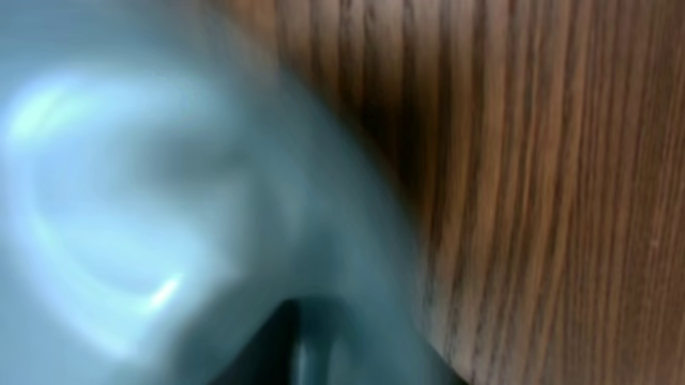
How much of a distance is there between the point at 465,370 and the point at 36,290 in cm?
13.1

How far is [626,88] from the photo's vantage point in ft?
0.25

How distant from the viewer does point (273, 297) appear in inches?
3.88

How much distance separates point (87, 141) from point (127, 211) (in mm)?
20

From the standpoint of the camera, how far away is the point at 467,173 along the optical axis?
0.09 metres

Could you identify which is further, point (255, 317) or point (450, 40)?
point (255, 317)

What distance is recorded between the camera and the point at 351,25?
76 millimetres

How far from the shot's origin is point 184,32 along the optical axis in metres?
0.08

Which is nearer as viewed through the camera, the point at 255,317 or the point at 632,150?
the point at 632,150

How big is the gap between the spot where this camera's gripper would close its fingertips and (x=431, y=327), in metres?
0.03

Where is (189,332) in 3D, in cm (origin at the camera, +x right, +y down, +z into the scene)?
(-4.6, 4.2, 10.3)

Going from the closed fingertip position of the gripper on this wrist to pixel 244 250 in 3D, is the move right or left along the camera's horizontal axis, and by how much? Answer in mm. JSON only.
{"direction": "left", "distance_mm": 26}

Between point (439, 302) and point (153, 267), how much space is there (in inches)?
3.20

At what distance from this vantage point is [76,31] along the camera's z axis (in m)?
0.08

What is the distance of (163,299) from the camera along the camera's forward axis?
0.331 feet

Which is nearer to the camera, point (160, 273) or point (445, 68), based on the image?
point (445, 68)

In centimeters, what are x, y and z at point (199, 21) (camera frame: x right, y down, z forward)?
(-3.3, -3.9, 7.9)

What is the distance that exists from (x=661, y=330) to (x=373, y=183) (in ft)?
0.30

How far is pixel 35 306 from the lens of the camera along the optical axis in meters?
0.10

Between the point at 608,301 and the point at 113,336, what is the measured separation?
0.14 meters

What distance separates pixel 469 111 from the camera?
0.262 feet

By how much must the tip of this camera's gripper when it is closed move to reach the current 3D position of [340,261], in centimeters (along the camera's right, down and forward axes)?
(0.0, -1.5, -0.1)

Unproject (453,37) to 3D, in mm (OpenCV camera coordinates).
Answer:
(24, -34, 75)

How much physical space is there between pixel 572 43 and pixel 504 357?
0.09 meters
